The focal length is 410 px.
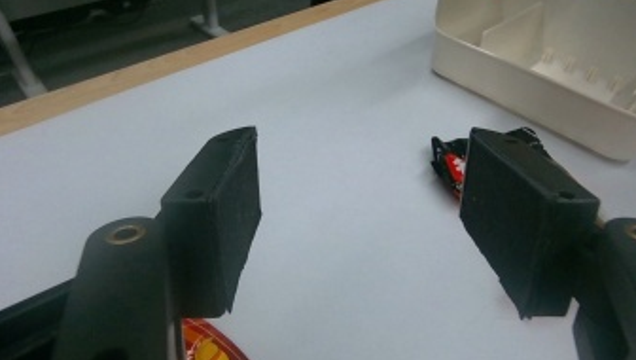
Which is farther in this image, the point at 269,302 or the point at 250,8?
the point at 250,8

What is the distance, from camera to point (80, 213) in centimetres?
28.8

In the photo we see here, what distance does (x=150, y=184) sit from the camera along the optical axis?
310 mm

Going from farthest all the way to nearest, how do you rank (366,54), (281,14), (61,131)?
(281,14), (366,54), (61,131)

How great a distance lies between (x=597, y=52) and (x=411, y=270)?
0.34 m

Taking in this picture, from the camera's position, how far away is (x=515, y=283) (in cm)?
8.4

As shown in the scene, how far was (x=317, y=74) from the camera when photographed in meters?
0.43

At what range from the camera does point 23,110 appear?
1.276 ft

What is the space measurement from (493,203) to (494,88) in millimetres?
335

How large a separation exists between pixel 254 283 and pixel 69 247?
0.401 ft

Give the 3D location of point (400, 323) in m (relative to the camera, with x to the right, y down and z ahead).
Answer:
(0.048, 0.083, 0.238)

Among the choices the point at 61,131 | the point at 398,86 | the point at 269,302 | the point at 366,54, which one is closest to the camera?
the point at 269,302

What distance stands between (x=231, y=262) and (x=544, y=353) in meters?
0.22

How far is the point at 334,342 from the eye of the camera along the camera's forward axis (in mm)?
228

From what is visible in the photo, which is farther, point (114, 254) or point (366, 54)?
point (366, 54)

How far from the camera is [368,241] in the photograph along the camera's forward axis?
278 mm

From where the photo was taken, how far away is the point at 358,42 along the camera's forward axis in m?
0.49

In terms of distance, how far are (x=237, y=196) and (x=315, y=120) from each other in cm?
28.9

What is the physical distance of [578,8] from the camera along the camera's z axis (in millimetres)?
413

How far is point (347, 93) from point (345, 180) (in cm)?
12.4

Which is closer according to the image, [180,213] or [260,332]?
[180,213]

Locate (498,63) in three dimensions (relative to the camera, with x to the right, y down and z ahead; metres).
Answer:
(0.166, -0.107, 0.367)

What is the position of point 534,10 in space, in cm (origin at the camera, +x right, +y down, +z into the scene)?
(23.1, -18.1, 42.3)
